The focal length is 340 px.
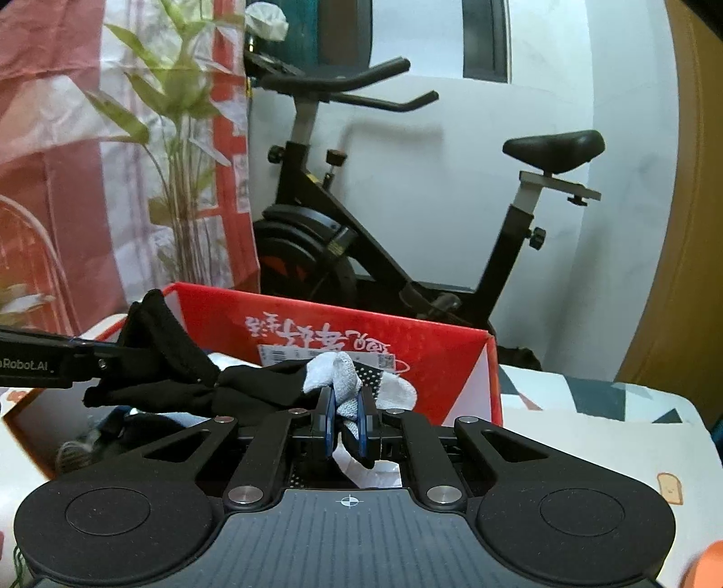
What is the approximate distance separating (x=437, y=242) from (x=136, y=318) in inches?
39.33

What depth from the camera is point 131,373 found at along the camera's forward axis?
0.161m

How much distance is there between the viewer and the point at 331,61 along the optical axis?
104.0 centimetres

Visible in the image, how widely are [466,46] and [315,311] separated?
3.766 feet

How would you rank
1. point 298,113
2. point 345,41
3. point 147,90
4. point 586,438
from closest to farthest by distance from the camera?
point 586,438
point 147,90
point 298,113
point 345,41

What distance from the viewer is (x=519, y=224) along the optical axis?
68.0cm

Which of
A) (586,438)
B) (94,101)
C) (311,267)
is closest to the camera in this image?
(586,438)

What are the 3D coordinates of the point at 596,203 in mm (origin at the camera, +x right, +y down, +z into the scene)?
(695, -314, 715)

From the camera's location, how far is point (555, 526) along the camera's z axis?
4.4 cm

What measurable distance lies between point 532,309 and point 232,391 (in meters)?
1.106

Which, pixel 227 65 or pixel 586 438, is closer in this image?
pixel 586 438

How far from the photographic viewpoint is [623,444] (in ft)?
0.879

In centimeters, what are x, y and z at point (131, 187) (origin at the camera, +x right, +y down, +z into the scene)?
(-38.5, -23.0, 48.0)

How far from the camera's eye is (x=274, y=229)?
0.909m

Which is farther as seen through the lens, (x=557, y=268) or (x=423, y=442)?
(x=557, y=268)

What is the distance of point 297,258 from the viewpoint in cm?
92.4

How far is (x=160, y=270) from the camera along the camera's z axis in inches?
23.60

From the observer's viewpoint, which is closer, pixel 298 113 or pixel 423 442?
pixel 423 442

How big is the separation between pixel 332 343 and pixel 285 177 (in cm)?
70.6

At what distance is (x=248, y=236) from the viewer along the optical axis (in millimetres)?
815

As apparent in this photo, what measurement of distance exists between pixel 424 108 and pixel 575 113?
1.578 ft

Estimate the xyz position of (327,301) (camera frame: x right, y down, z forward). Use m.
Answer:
(-0.055, -0.042, 0.944)

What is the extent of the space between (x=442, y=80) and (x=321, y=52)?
22.14 inches
